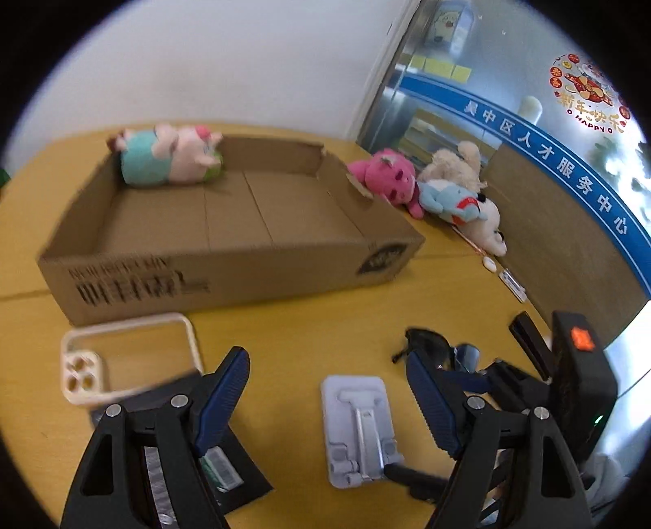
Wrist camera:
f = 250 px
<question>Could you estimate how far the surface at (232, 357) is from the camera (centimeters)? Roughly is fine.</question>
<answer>10 cm.</answer>
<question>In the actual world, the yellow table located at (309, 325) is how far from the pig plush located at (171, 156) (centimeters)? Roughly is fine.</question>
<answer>33 cm.</answer>
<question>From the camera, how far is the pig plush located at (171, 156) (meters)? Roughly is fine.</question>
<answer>0.30 m.</answer>
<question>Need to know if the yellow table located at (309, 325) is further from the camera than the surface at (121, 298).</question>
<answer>Yes.</answer>
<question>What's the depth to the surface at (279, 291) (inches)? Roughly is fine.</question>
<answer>10 in.</answer>
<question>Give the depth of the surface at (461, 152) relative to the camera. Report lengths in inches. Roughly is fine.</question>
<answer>24 in.</answer>
